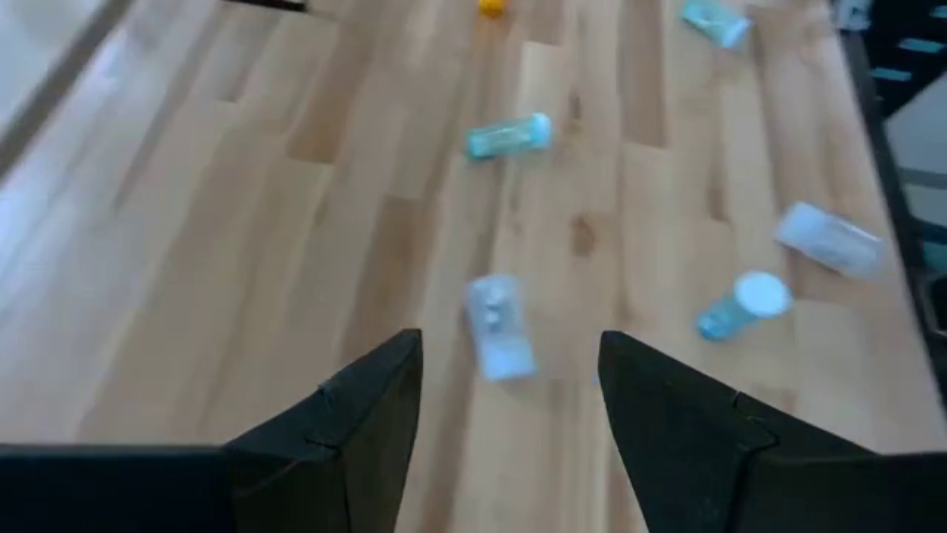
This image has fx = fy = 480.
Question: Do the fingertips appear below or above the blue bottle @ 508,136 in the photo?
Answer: The fingertips appear below the blue bottle @ 508,136 in the photo.

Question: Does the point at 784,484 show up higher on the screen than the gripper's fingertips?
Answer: No.

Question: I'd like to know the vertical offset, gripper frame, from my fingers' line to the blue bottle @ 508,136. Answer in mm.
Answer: About 26 millimetres up.

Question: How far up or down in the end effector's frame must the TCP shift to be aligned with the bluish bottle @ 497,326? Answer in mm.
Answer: It's 79 millimetres down in the gripper's frame.

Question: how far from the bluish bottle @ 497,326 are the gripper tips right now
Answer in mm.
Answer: About 189 millimetres from the bluish bottle @ 497,326.

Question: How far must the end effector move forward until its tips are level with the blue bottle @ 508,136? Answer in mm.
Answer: About 292 millimetres, forward only.

